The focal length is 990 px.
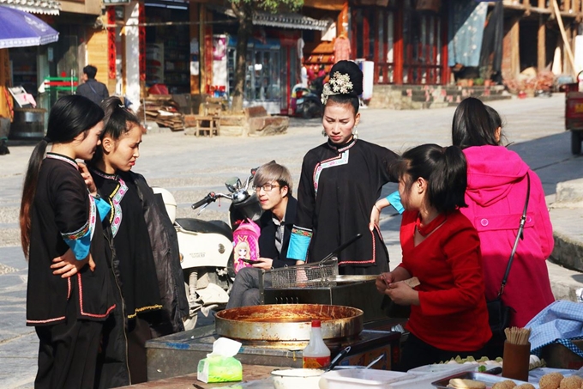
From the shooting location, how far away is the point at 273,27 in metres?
31.0

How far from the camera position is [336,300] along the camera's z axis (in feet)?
14.4

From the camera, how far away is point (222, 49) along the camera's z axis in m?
28.4

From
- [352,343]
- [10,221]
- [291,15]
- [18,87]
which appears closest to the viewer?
[352,343]

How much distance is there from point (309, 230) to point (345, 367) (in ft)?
6.50

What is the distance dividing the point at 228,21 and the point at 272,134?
3.44m

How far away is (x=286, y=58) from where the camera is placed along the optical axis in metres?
32.0

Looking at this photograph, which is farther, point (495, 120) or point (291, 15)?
point (291, 15)

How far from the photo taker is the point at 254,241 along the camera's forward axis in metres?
6.48

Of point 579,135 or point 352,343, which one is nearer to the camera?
point 352,343

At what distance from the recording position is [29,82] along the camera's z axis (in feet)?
77.9

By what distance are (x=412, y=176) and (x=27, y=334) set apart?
406 cm

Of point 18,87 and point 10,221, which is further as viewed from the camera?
point 18,87

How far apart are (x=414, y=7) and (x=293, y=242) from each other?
33973mm

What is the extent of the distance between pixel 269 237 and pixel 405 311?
1.60m

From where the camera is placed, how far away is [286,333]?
375 centimetres

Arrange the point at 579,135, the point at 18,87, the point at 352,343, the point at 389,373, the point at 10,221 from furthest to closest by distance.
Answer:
1. the point at 18,87
2. the point at 579,135
3. the point at 10,221
4. the point at 352,343
5. the point at 389,373

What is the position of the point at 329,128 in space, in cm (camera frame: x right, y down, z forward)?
(20, -35, 521)

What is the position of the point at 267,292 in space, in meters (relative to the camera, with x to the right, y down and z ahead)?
(-0.11, 0.45, 4.50)

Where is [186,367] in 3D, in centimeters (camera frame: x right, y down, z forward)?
(-43, 70, 403)

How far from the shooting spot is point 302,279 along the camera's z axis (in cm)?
467

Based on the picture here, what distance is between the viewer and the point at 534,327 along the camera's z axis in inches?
165

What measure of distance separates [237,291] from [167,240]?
972 mm
